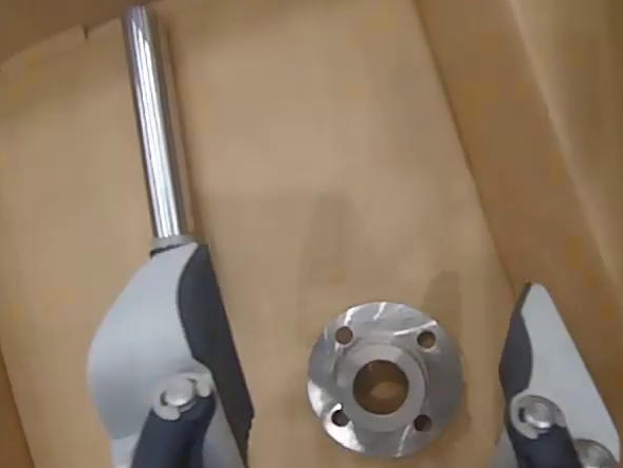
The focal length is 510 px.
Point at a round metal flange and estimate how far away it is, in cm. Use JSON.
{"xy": [386, 395], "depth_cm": 18.4}
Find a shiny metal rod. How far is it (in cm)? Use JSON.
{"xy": [152, 124], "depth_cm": 18.0}
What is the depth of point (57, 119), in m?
0.196
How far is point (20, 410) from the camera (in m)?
0.195
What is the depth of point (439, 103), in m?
0.182
